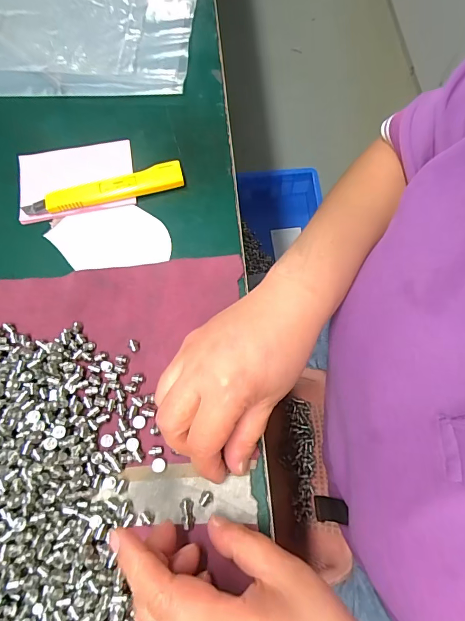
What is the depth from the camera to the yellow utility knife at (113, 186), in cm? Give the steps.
Opposite edges: (24, 212), (182, 172)
Real size parallel to the image plane ≈ 13.7 cm
Size in the image = √((182 - 24)² + (212 - 172)²) = 163 px
Focal length ≈ 390 px
Depth = focal length · real size / size in the image = 390 · 13.7 / 163 = 32.8 cm
